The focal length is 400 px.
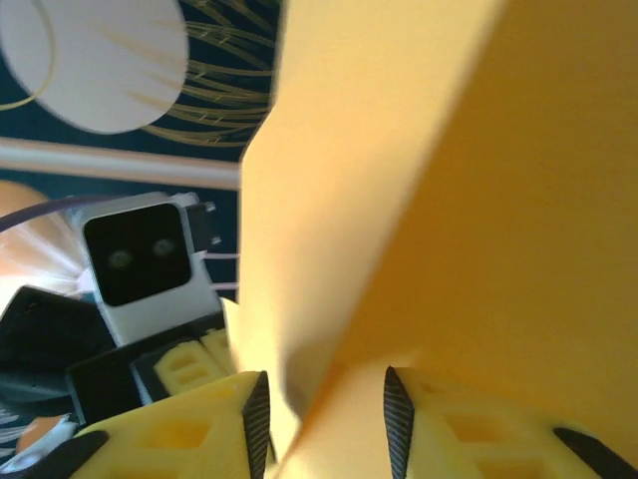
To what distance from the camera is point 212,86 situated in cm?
61.3

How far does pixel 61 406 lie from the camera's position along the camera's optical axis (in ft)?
0.781

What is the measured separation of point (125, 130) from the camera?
0.607 metres

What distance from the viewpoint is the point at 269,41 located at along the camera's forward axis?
0.612m

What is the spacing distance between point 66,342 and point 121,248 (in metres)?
0.091

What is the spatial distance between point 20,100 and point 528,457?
2.440ft

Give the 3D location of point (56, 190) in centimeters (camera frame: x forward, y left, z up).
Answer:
(62.1, 41.8, 8.5)

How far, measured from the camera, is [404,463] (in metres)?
0.075

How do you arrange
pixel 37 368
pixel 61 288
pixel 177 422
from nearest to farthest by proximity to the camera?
pixel 177 422 < pixel 37 368 < pixel 61 288

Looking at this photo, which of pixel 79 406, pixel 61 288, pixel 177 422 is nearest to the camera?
pixel 177 422

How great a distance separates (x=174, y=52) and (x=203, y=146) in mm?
143

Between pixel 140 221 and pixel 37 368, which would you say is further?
pixel 37 368

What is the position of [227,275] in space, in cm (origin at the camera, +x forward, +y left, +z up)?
(68.7, 15.8, -5.6)

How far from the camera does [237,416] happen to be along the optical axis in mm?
68

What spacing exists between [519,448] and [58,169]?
713 mm

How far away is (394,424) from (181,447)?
0.042 metres

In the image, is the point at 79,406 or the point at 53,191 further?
the point at 53,191

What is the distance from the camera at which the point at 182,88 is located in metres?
0.607

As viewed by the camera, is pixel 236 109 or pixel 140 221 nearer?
pixel 140 221

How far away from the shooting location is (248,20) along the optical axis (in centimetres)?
59.9

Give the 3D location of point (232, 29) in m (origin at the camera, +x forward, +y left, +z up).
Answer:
(0.598, 0.131, 0.328)

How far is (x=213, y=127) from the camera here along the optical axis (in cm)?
62.8

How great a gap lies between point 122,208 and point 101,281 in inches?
1.29
